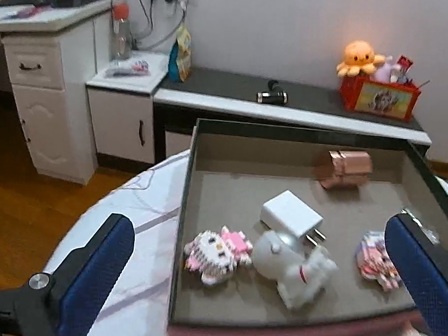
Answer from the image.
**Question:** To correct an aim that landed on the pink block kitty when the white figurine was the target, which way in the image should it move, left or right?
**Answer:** Right

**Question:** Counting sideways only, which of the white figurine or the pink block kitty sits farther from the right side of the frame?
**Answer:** The pink block kitty

